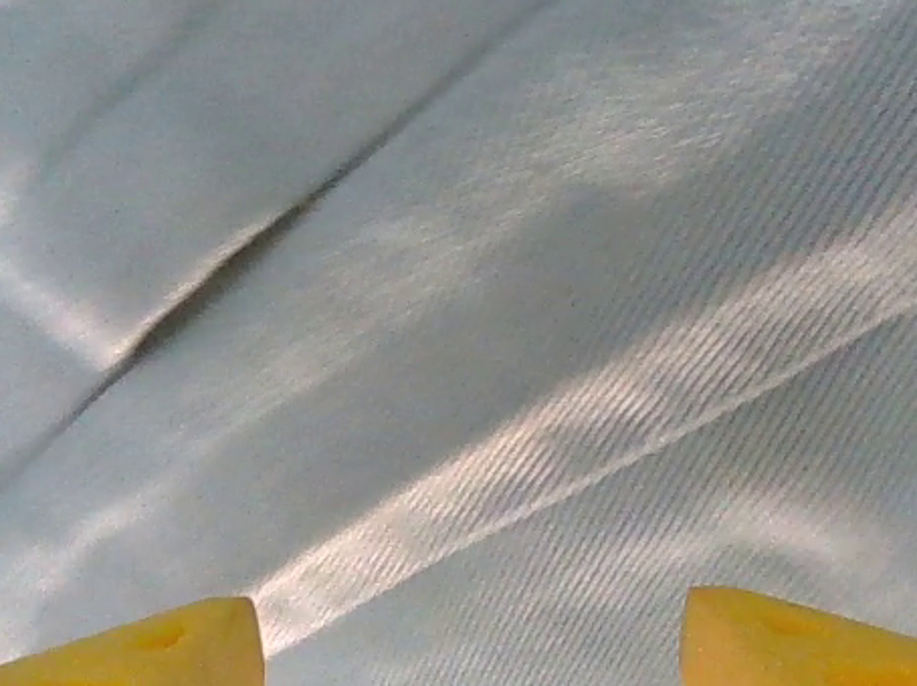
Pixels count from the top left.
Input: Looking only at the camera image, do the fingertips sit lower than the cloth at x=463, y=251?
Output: Yes.
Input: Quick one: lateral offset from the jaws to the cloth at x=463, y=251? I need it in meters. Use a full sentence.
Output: The left/right displacement of the cloth relative to the tool tip is 0.001 meters left.
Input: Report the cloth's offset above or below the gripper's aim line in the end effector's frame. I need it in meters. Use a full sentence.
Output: Relative to where the jaws point in the wrist view, the cloth is 0.038 meters up.
